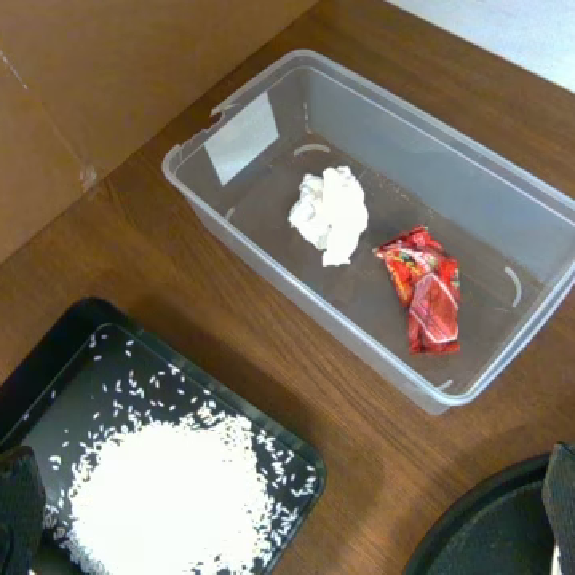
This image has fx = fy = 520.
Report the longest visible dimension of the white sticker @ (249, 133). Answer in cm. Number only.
8.0
